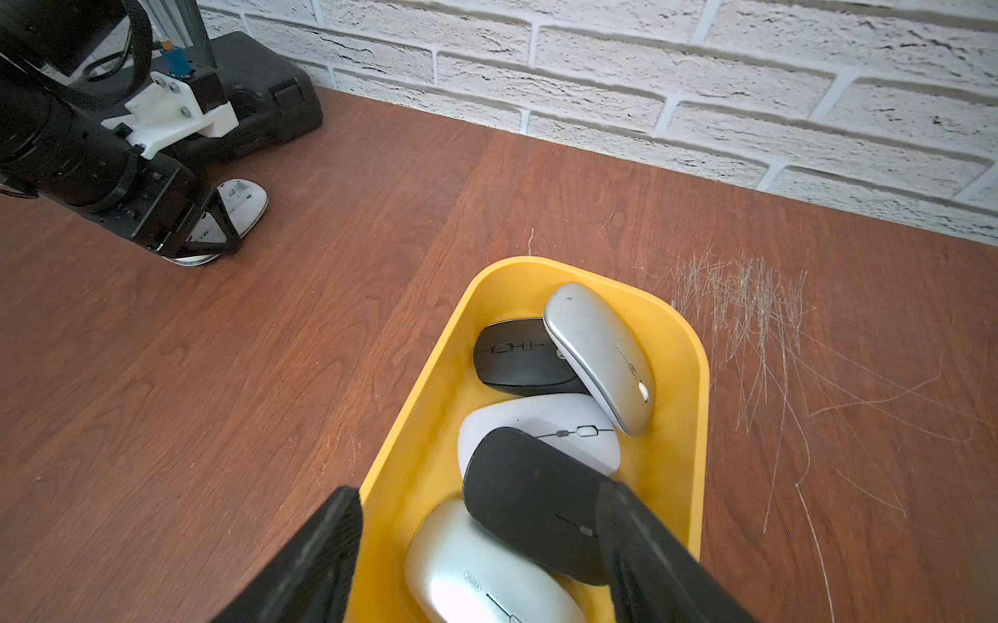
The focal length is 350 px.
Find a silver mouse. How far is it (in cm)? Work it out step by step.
Location: (590, 334)
Endpoints: (557, 290), (651, 416)
Apparent size = √((651 - 557)² + (416 - 290)²) = 157 px
Real size ≈ 10.6 cm
Depth = focal length × real size / apparent size = 350 × 10.6 / 157 = 23.6 cm
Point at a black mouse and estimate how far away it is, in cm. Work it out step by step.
Location: (521, 366)
Endpoints: (529, 318), (531, 395)
Apparent size = √((531 - 529)² + (395 - 318)²) = 77 px
Real size ≈ 5.6 cm
Depth = focal length × real size / apparent size = 350 × 5.6 / 77 = 25.5 cm
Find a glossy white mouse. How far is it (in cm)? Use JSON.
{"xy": [566, 420], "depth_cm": 24.2}
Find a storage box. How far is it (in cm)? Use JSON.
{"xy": [414, 476], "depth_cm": 23.7}
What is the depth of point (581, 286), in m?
0.256
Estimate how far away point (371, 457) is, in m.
0.252
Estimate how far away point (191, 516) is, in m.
0.232
